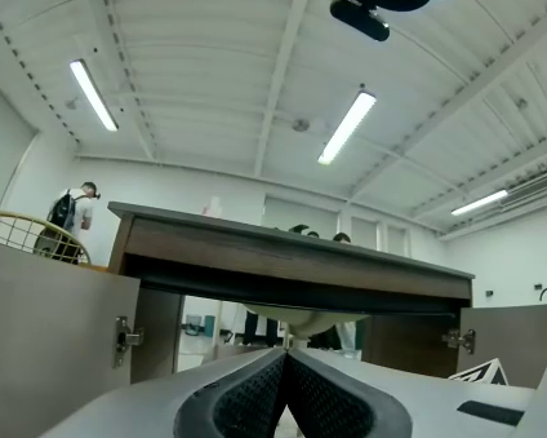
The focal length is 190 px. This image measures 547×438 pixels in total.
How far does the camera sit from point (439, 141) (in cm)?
213.0

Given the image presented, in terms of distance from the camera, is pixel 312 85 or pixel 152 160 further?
pixel 152 160

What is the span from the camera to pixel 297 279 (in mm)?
237

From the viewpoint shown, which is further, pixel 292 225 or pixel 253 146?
pixel 292 225

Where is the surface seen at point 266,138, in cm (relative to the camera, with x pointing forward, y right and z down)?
(257.1, -9.6, -107.0)

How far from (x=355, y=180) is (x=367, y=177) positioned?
23.0cm

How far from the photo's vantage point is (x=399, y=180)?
10.012 ft

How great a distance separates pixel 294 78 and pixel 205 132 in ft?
4.872

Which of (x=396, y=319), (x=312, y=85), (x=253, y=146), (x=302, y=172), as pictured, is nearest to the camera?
(x=396, y=319)

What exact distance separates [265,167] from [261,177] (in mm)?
203

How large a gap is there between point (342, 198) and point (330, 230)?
640 millimetres

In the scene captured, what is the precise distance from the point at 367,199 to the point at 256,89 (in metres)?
2.754

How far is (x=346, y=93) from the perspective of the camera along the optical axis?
1.939m

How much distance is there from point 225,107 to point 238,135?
474 mm

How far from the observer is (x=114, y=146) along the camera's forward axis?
3006mm

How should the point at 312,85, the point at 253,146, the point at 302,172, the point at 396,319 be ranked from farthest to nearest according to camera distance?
1. the point at 302,172
2. the point at 253,146
3. the point at 312,85
4. the point at 396,319

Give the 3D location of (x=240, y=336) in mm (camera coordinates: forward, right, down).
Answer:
(2089, -417, 1423)

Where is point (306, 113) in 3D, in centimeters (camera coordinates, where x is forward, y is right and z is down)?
(228.3, 38.8, -130.2)

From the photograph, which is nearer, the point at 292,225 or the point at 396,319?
the point at 396,319

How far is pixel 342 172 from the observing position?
3.210 m

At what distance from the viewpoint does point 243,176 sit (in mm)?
3493

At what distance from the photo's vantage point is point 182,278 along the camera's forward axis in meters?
0.222

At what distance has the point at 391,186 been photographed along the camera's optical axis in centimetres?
323.9
